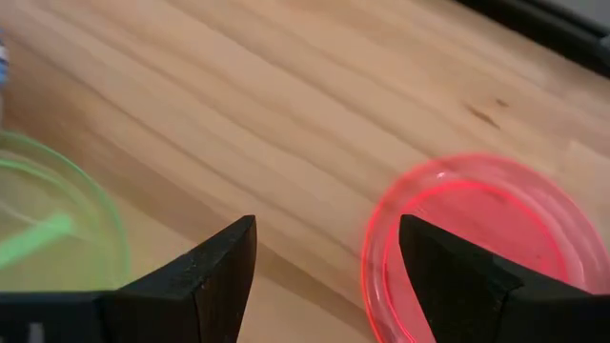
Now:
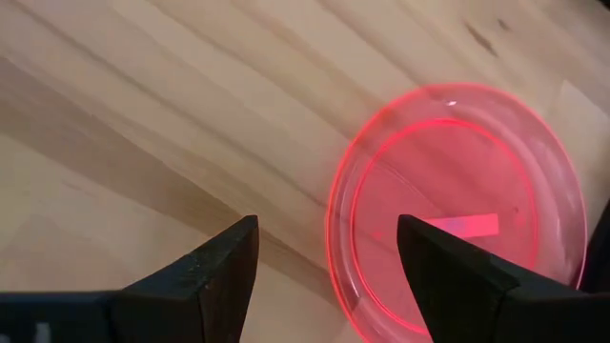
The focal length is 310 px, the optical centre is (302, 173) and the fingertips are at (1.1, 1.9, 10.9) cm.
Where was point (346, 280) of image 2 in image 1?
[382, 319]
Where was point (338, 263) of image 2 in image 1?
[374, 304]
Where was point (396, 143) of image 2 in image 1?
[417, 204]
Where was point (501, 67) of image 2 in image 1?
[504, 136]
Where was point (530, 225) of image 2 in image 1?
[554, 269]
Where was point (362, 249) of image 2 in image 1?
[395, 293]
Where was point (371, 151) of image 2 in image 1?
[395, 211]
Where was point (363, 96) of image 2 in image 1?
[383, 169]
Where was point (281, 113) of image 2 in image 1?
[320, 187]
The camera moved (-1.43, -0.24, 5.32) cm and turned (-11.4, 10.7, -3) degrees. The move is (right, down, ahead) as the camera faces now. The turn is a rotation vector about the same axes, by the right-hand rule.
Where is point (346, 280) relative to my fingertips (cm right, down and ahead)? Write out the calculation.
Match in image 1: (382, 319)
Lens distortion: small
With the camera's turn undone = (382, 319) rotated by (11.4, -10.7, 3) degrees = (314, 248)
Disparity in x = 314 - 346 = -32 px
Pixels from centre = 314 - 302 = 12 px
Depth = (focal length * move right - pixels from centre * move ahead) / disparity = (310 * (-1.43) - 12 * 5.32) / (-32) = (-443.3 - 63.84) / (-32) = -507.14 / (-32) = 15.8 cm
Right of the camera = (x - centre x) * depth / focal length = (346 - 302) * 15.8 / 310 = 2.2 cm
Down from the camera = (y - centre y) * depth / focal length = (280 - 173) * 15.8 / 310 = 5.5 cm
Offset = (right, down, depth) - fingertips = (2.2, 5.5, 15.8) - (1.1, 1.9, 10.9) = (1.1, 3.6, 4.9) cm
Between the fingers? no
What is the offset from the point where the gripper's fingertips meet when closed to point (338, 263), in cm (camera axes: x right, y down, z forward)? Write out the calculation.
Match in image 1: (374, 304)
Lens distortion: small
With the camera's turn undone = (374, 304) rotated by (11.4, -10.7, 3) degrees = (307, 236)
Disparity in x = 307 - 338 = -31 px
Pixels from centre = 307 - 302 = 5 px
Depth = (focal length * move right - pixels from centre * move ahead) / disparity = (310 * (-1.43) - 5 * 5.32) / (-31) = (-443.3 - 26.6) / (-31) = -469.9 / (-31) = 15.2 cm
Right of the camera = (x - centre x) * depth / focal length = (338 - 302) * 15.2 / 310 = 1.8 cm
Down from the camera = (y - centre y) * depth / focal length = (263 - 173) * 15.2 / 310 = 4.4 cm
Offset = (right, down, depth) - fingertips = (1.8, 4.4, 15.2) - (1.1, 1.9, 10.9) = (0.7, 2.5, 4.3) cm
Between the fingers? no
